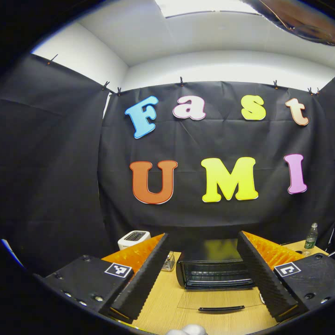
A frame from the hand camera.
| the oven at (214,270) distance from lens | 44.5 cm. |
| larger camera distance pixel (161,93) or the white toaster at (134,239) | Pixel (161,93). |
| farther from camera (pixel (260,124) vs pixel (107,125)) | Pixel (107,125). |
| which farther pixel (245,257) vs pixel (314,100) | Pixel (314,100). |
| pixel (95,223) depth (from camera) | 81.5 cm. |
